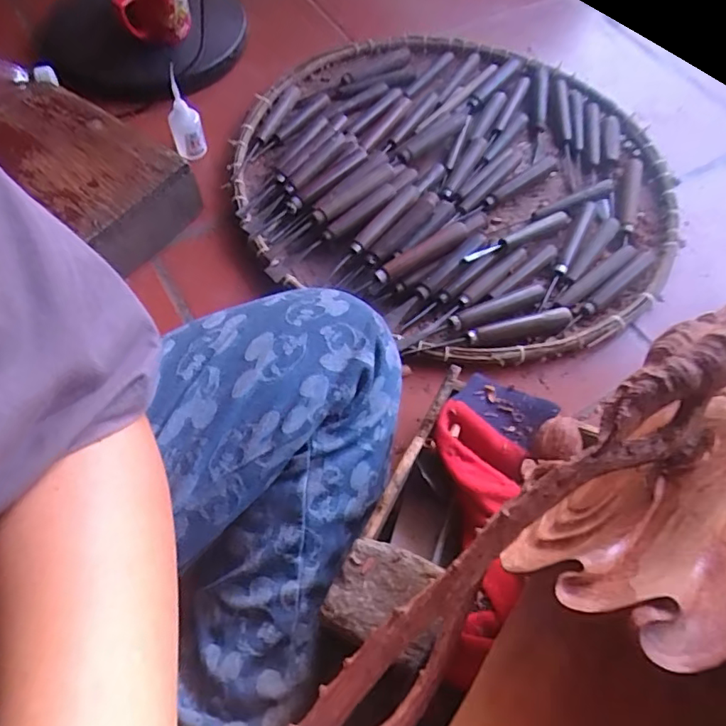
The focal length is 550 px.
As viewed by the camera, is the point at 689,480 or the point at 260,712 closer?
the point at 689,480

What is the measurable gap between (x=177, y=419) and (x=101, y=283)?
0.513 ft

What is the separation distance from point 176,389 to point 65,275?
0.176 meters

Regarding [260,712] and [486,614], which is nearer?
[486,614]

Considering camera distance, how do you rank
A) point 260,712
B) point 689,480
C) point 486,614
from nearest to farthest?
point 689,480, point 486,614, point 260,712

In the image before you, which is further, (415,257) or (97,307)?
(415,257)

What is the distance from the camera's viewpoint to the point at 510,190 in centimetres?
67.2

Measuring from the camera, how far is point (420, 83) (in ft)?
2.430

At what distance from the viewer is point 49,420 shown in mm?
215

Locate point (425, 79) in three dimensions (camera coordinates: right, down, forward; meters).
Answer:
(0.085, -0.381, 0.738)

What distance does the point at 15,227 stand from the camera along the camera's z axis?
0.199 metres

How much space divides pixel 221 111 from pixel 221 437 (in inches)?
24.87

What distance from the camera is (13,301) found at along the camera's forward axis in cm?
19.7

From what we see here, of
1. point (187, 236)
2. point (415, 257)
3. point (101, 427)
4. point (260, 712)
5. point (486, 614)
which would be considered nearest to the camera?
point (101, 427)

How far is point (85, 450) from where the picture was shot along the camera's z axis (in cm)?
21.9

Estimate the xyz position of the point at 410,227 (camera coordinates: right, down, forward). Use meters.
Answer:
(0.053, -0.151, 0.611)

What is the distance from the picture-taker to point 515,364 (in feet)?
1.785

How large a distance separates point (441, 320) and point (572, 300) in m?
0.144

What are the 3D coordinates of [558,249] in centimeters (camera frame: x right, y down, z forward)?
(22.2, -12.9, 62.3)

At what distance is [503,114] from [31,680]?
0.757 meters

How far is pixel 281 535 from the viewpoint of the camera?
0.383 metres

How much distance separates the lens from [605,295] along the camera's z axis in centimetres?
57.6
